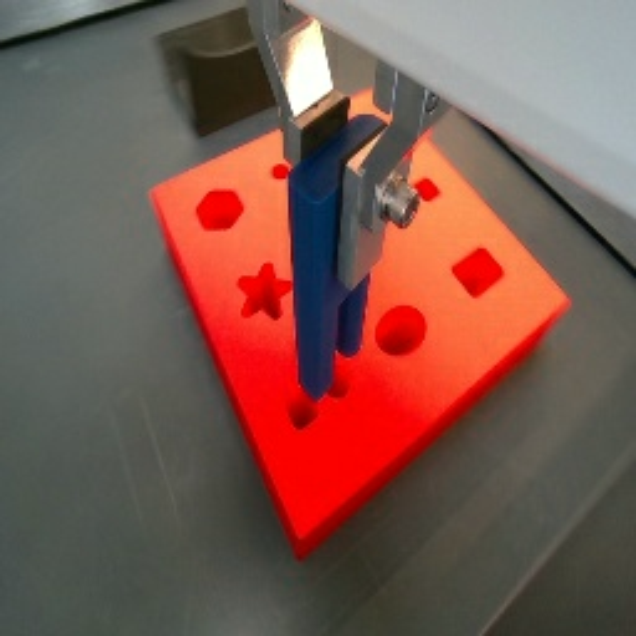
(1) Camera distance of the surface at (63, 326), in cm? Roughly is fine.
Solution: Depth: 31 cm.
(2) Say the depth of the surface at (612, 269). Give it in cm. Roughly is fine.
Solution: 36 cm.
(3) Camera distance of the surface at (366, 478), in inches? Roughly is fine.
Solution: About 8 in.
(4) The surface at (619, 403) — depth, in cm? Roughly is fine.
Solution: The camera is 30 cm from the surface at (619, 403).
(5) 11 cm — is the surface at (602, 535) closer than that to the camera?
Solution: nope
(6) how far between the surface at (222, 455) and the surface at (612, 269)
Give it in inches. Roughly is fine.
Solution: It comes to 14 in.
